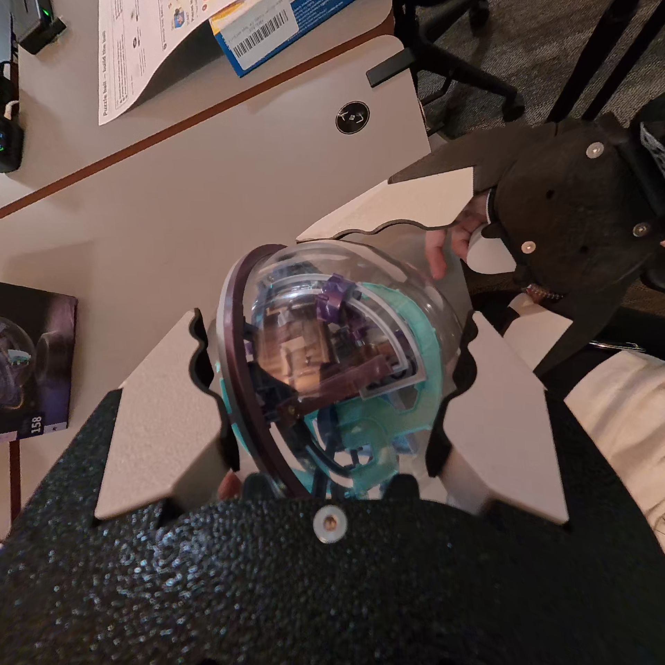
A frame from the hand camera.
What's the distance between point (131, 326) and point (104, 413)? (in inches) 12.7 inches
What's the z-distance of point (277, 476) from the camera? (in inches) 3.9 inches
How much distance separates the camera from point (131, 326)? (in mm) 340 millimetres
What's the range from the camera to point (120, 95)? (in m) 0.386 metres
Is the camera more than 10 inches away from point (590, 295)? no
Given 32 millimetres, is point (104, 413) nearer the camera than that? no
